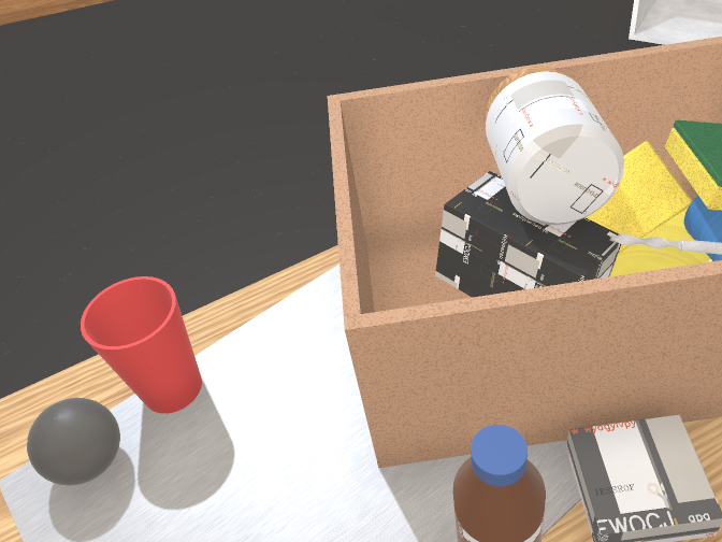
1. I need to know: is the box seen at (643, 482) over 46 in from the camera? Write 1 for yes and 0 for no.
0
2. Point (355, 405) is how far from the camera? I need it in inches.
23
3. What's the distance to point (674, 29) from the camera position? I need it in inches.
94
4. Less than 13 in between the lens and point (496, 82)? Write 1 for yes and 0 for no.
0
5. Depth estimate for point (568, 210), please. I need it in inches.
20
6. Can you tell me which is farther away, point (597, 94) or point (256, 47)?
point (256, 47)
